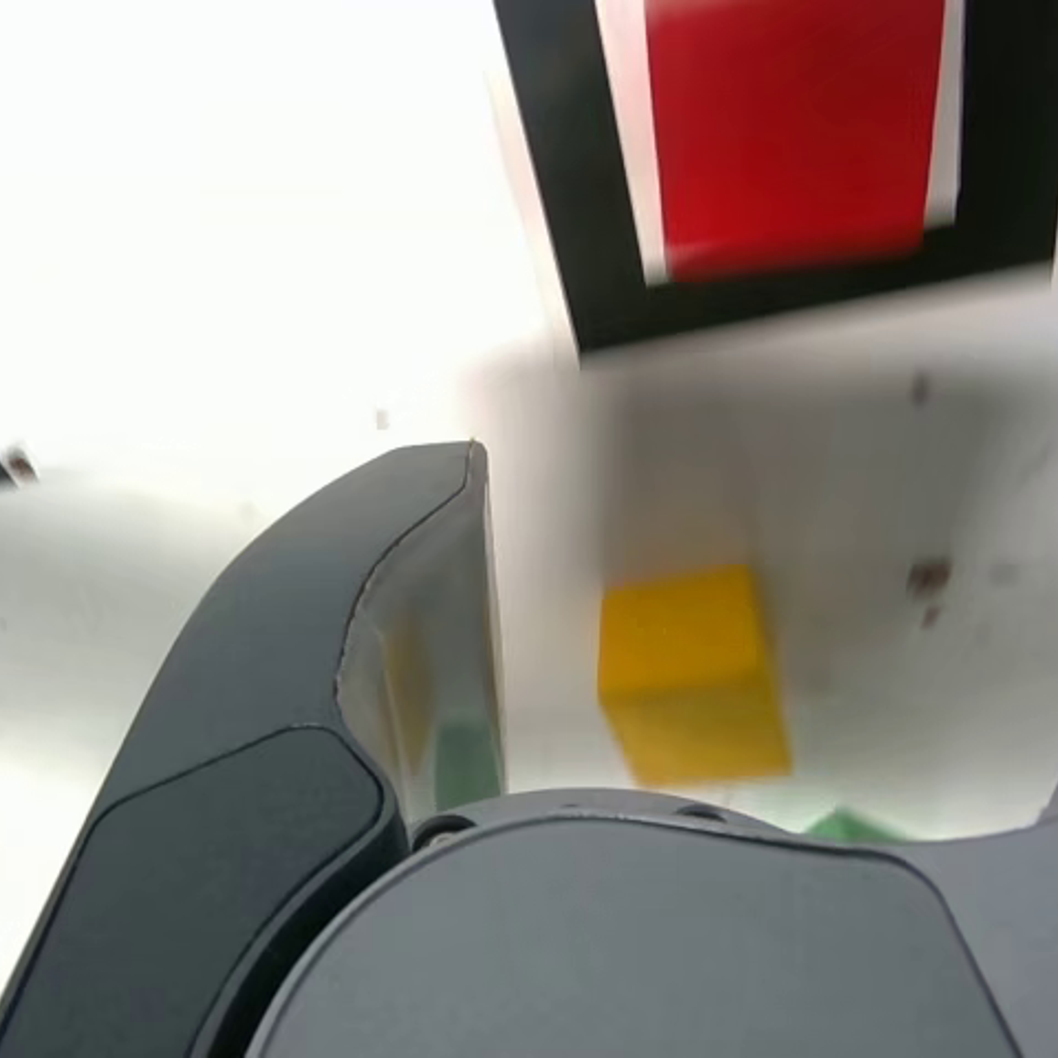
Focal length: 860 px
**Question:** would the yellow cube be more than 0.03 m across
**Answer:** Yes.

